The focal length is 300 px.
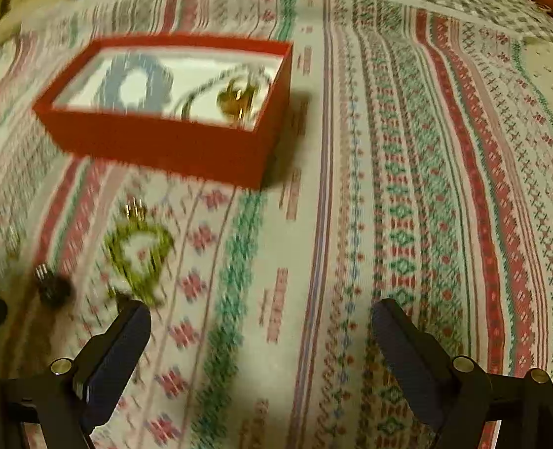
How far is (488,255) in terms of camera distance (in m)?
0.167

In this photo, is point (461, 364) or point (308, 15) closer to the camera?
point (461, 364)

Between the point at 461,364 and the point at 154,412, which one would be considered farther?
the point at 154,412

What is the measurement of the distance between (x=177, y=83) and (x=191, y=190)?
8.1 centimetres

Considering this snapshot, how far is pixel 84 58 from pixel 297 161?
0.670 ft

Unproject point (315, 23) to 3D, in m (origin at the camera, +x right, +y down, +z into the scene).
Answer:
(0.048, -0.233, 0.295)

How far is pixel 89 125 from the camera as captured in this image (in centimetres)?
16.6

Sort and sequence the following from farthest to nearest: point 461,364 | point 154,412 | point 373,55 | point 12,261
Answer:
point 373,55 > point 12,261 > point 154,412 > point 461,364

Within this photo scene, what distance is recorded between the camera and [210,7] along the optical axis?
0.294 metres

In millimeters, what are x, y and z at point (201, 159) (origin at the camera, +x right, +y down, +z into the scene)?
(-45, -38, 174)

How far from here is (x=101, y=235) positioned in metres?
0.176

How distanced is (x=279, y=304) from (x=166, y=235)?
7.9 cm

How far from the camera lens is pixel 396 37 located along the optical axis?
0.281 metres

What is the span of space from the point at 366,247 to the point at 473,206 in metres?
0.092

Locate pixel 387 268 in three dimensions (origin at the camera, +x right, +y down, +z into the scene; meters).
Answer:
(0.063, 0.025, 0.164)

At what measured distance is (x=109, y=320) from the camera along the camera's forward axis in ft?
0.497

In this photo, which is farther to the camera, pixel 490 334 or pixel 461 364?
pixel 490 334

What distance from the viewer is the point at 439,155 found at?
0.202 meters

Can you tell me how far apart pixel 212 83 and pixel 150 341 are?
0.560ft

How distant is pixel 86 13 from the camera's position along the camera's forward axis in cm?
28.8

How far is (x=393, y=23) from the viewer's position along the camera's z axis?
11.23 inches

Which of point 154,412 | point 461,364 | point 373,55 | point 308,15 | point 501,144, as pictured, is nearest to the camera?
point 461,364

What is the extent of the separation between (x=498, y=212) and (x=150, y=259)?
24.2 centimetres
